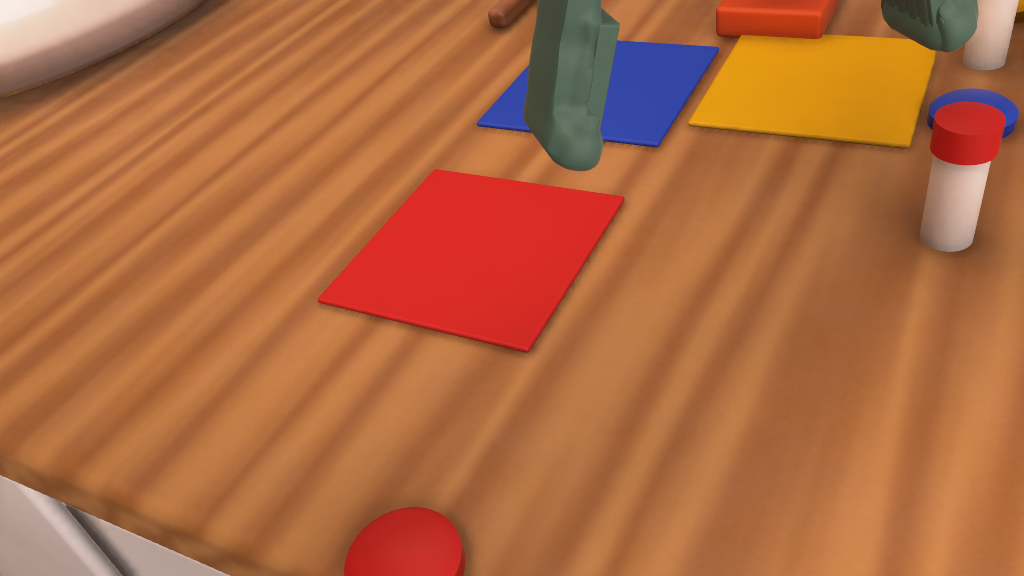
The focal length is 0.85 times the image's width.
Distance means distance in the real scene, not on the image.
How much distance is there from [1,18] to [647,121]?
1.863 feet

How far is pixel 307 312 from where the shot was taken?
0.511 metres

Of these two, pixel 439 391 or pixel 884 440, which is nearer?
pixel 884 440

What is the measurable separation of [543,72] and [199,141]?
53.8cm

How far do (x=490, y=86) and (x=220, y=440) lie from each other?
36.2 cm

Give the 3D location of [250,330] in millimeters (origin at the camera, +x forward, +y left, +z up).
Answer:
(507, 151, -25)

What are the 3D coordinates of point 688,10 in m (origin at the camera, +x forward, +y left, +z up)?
(0.732, -0.148, 0.232)

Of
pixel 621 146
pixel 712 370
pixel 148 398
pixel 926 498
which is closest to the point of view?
pixel 926 498

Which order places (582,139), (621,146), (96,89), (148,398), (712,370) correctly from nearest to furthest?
(582,139) < (712,370) < (148,398) < (621,146) < (96,89)

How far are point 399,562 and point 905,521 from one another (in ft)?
0.671

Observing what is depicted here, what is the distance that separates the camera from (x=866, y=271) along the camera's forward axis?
461 millimetres

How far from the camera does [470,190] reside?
1.880ft

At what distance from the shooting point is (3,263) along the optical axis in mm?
606

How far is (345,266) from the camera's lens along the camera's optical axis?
539 mm

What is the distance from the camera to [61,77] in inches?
33.10

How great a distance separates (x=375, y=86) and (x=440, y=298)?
0.291m

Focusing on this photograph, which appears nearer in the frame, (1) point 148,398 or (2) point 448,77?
(1) point 148,398

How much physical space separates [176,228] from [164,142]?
13.5 cm

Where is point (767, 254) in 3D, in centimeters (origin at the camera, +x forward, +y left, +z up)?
(48.4, -14.1, 1.9)

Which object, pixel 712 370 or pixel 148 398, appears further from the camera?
pixel 148 398

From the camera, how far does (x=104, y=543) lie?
0.704m

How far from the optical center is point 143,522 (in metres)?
0.433

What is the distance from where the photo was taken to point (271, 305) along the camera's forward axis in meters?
0.522
